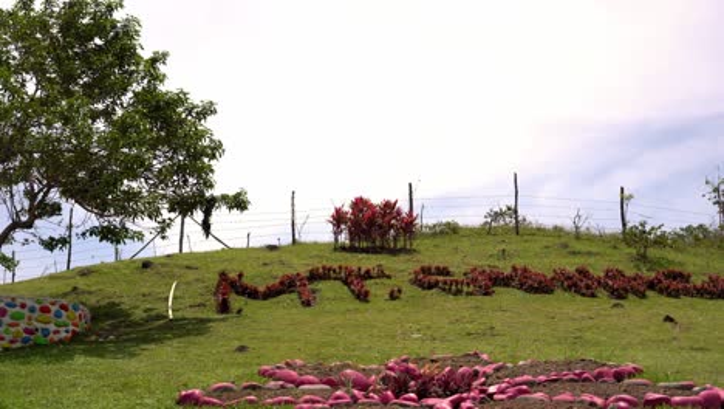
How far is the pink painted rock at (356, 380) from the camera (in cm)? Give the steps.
Endpoints: (339, 374), (372, 385)
Physical size: about 32.5 cm
Size in pixels = sqrt((372 - 339)^2 + (385 - 374)^2) = 35 px
Focal length: about 730 px
Distance = focal length * physical size / size in pixels = 730 * 32.5 / 35 = 677.9 cm
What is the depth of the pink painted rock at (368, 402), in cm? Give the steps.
Endpoints: (357, 402), (379, 402)
Physical size: about 18.2 cm
Size in pixels = 379 - 357 = 22 px
Distance = focal length * physical size / size in pixels = 730 * 18.2 / 22 = 603.9 cm
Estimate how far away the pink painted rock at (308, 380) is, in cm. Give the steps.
Endpoints: (296, 382), (320, 380)
Physical size: about 22.8 cm
Size in pixels = sqrt((320 - 296)^2 + (382 - 380)^2) = 24 px
Distance = focal length * physical size / size in pixels = 730 * 22.8 / 24 = 693.5 cm
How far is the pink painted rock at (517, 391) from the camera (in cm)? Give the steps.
Endpoints: (507, 393), (529, 387)
Physical size: about 19.8 cm
Size in pixels = sqrt((529 - 507)^2 + (393 - 387)^2) = 23 px
Distance = focal length * physical size / size in pixels = 730 * 19.8 / 23 = 628.4 cm
